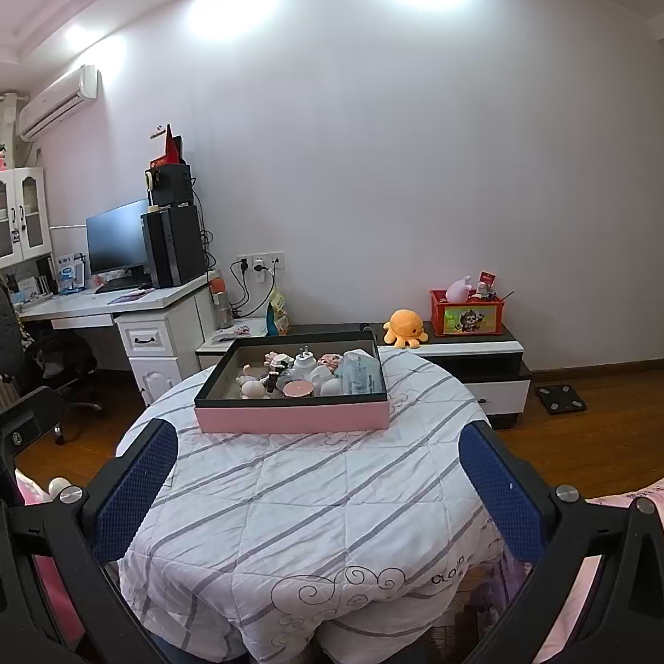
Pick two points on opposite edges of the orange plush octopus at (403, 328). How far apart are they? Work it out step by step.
Real size: about 16.7 cm
Edges: (384, 328), (422, 328)
Size in the image = 422 - 384 = 38 px
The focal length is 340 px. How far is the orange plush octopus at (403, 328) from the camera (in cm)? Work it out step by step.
Distance from the camera = focal length * real size / size in the image = 340 * 16.7 / 38 = 149.4 cm
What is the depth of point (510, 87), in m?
1.18
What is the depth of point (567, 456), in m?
1.08
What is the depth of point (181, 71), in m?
1.41
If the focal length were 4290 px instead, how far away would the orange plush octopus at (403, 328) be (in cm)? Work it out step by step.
Distance from the camera = focal length * real size / size in the image = 4290 * 16.7 / 38 = 1885.3 cm
